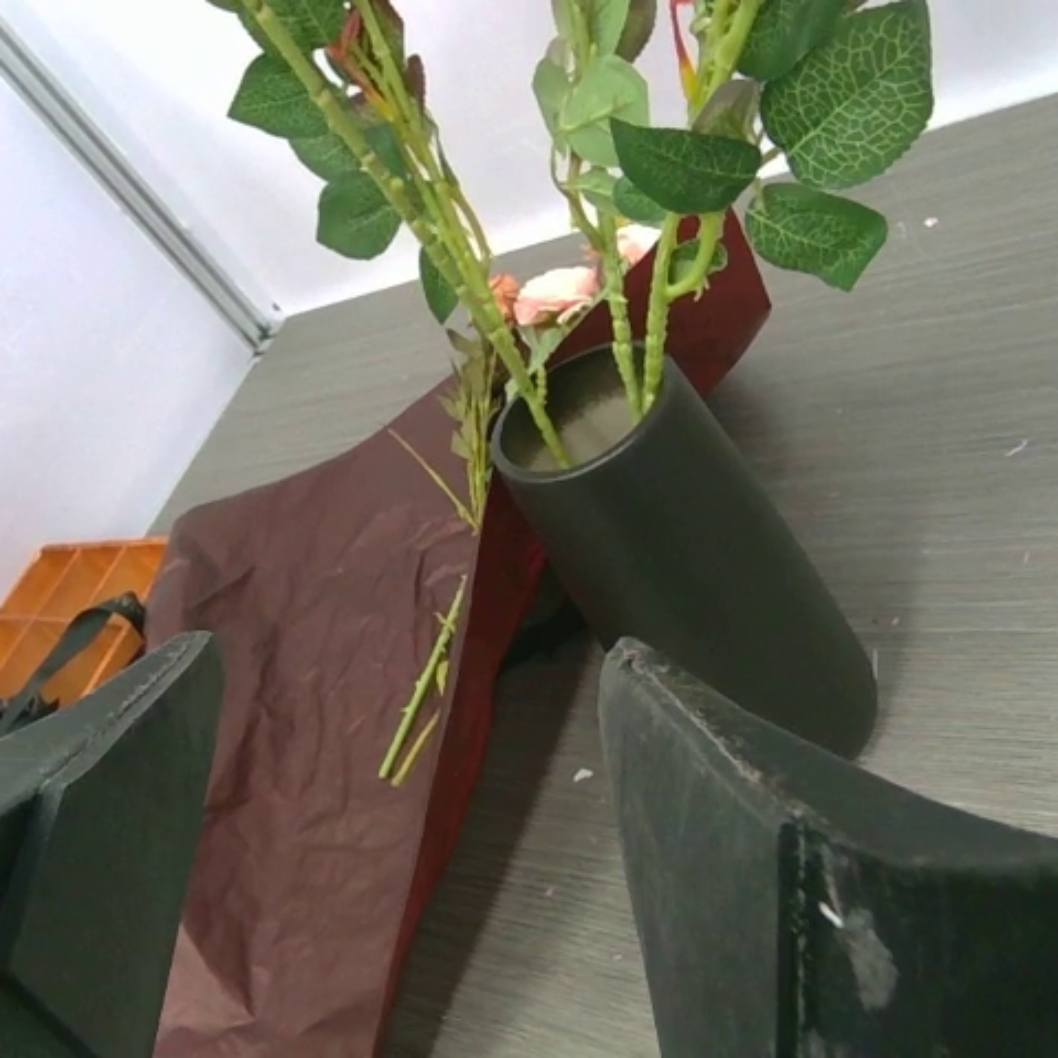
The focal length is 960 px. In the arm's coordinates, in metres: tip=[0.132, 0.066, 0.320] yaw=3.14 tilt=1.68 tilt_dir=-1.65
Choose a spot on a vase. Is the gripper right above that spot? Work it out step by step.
Vase: pixel (684, 571)
Spot straight below the gripper: below the picture
Offset right in the picture ≈ 0.012 m
Offset up in the picture ≈ 0.143 m
Picture right, in the arm's axes = (cos(yaw), sin(yaw)) = (cos(3.14), sin(3.14)) = (-1.000, 0.002)
Picture up, in the arm's axes = (-sin(yaw), cos(yaw)) = (-0.002, -1.000)
Move = offset right × picture right + offset up × picture up = 0.012 × (-1.000, 0.002) + 0.143 × (-0.002, -1.000) = (-0.012, -0.143) m
Goal = tip + move = (0.132, 0.066) + (-0.012, -0.143) = (0.120, -0.077) m
Length of the move = √((-0.012)² + (-0.143)²) = 0.144 m
Lined up (within 0.02 m)? 0.144 ≥ 0.02, so no
